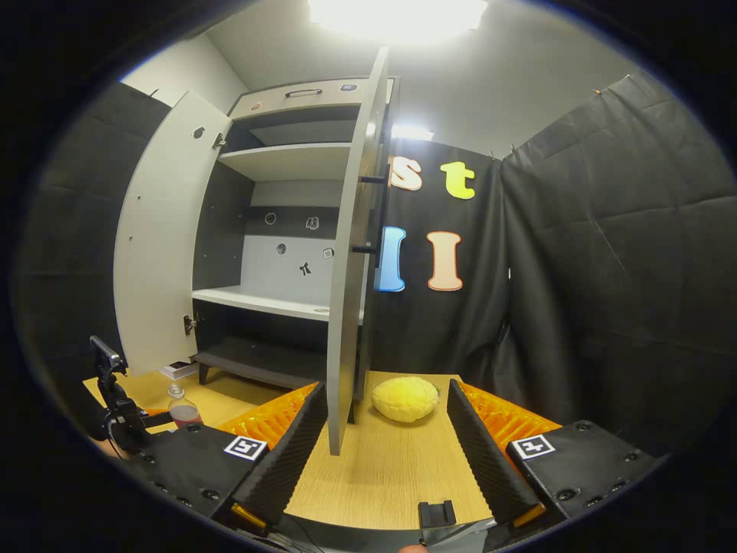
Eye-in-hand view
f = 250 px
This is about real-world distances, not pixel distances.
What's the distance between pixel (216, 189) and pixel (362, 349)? 67.3 cm
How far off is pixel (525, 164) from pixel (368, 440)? 138.9 cm
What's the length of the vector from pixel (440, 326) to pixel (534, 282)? 47.6 cm
